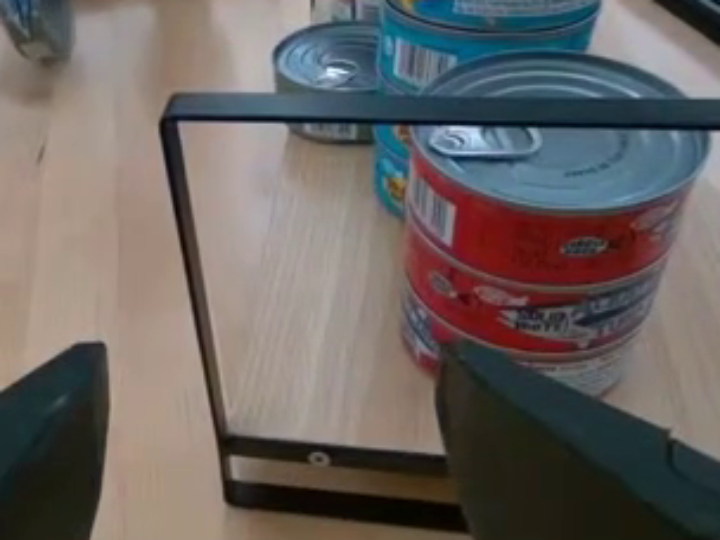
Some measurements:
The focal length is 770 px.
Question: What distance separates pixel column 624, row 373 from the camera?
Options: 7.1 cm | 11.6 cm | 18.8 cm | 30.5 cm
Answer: 30.5 cm

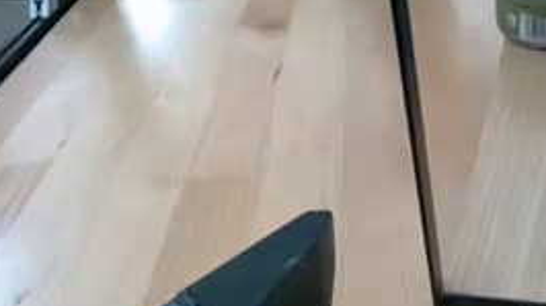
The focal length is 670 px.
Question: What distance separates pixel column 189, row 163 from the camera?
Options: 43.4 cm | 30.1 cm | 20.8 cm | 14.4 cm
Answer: 43.4 cm

